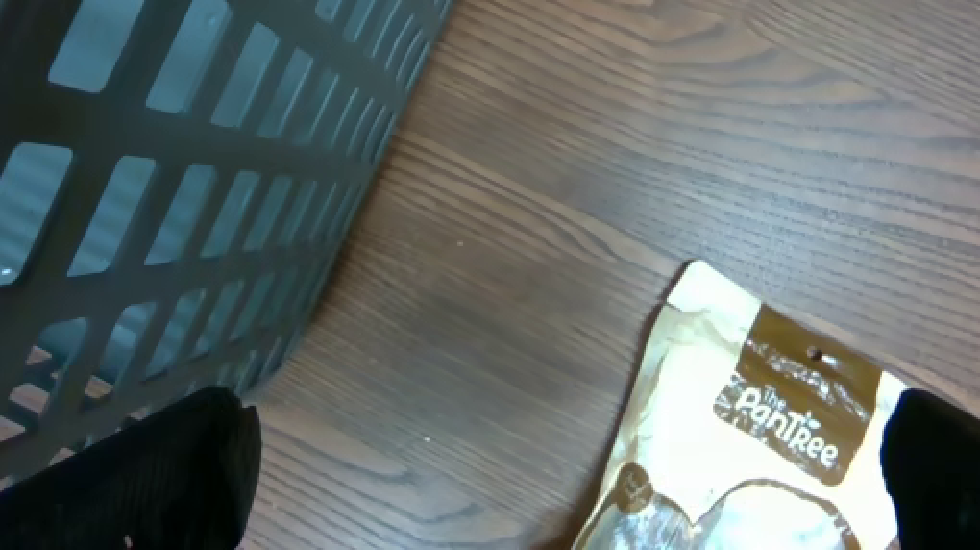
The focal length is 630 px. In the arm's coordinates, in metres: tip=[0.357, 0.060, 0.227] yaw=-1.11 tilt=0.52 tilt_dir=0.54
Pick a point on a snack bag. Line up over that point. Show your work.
Snack bag: pixel (744, 456)
Where the gripper would land: (567, 295)
Error right in the picture ≈ 0.087 m
Error up in the picture ≈ -0.075 m
Picture right, in the arm's axes = (cos(yaw), sin(yaw)) = (cos(-1.11), sin(-1.11)) = (0.445, -0.896)
Picture up, in the arm's axes = (-sin(yaw), cos(yaw)) = (0.896, 0.445)
Move = error right × picture right + error up × picture up = 0.087 × (0.445, -0.896) + (-0.075) × (0.896, 0.445) = (-0.028, -0.111) m
Target = tip + move = (0.357, 0.060) + (-0.028, -0.111) = (0.329, -0.051) m
Distance to move = √((-0.028)² + (-0.111)²) = 0.114 m
Lined up already (within 0.02 m)? 0.114 ≥ 0.02, so no
